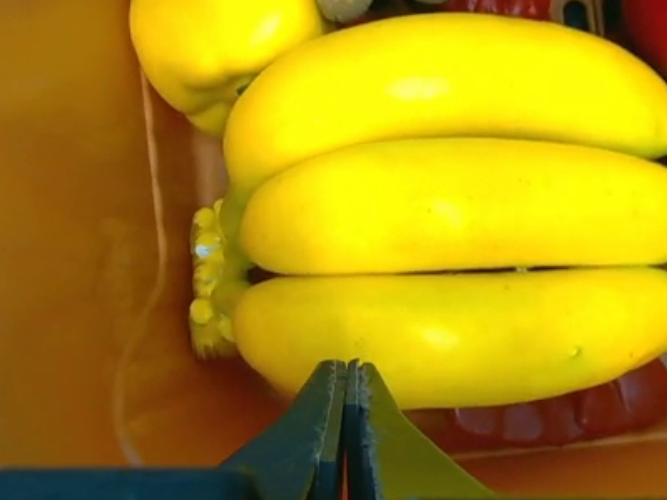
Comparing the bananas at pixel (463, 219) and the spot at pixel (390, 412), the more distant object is the bananas at pixel (463, 219).
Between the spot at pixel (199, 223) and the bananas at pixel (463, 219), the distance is 3.8 inches.
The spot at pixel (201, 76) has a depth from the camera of 8.1 inches.
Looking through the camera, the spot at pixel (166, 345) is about 8.4 inches away.
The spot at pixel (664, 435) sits 8.1 inches from the camera.
